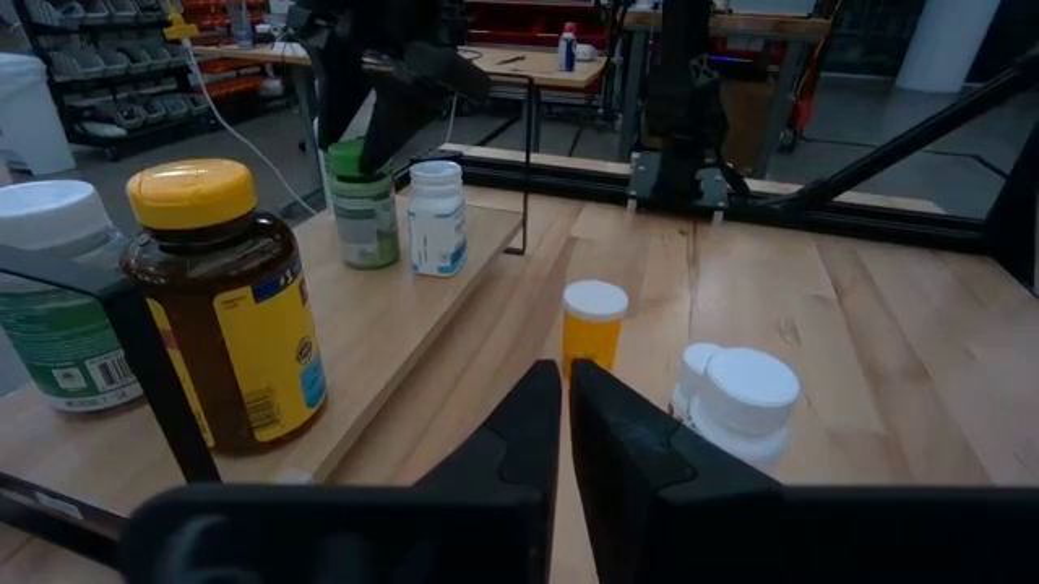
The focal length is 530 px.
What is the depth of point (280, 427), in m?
0.27
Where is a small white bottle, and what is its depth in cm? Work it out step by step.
Location: (439, 197)
Endpoints: (433, 161), (439, 274)
Span in pixels = √((439 - 433)² + (274 - 161)²) = 113 px
True span ≈ 8.9 cm
Distance from the camera = focal length × true span / span in pixels = 530 × 8.9 / 113 = 41.7 cm
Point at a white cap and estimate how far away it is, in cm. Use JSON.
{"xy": [52, 210], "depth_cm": 23.9}
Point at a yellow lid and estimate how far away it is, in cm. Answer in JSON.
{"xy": [189, 193], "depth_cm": 20.8}
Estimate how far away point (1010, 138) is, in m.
3.72
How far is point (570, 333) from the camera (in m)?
0.37
